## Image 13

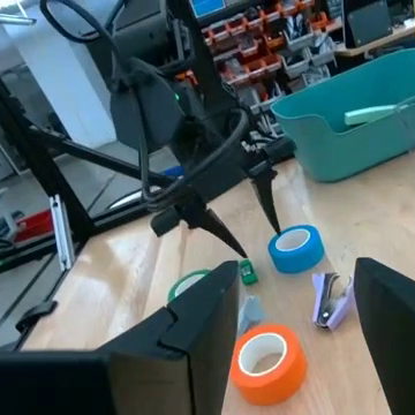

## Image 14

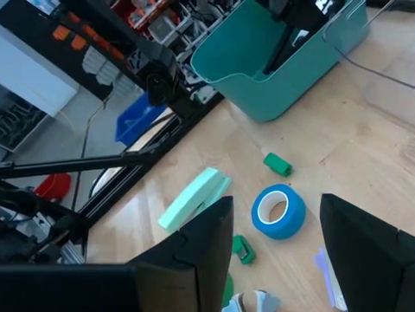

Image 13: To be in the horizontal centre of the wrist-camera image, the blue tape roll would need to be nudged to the left.
